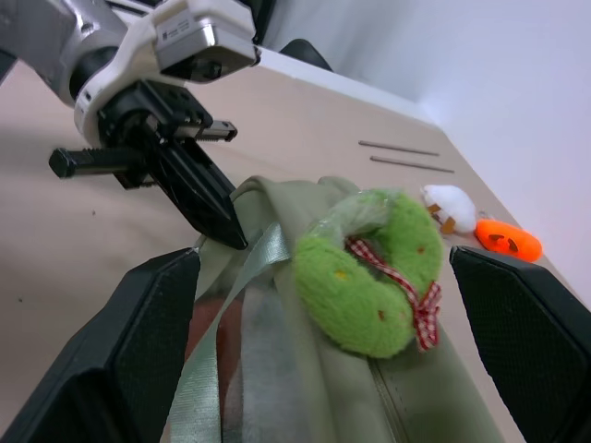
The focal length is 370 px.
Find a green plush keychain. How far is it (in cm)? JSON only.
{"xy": [367, 313], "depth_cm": 11.9}
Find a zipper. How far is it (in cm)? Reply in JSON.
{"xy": [392, 417], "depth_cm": 11.7}
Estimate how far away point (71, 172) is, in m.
0.17
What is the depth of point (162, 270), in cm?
7.8
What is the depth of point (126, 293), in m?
0.07
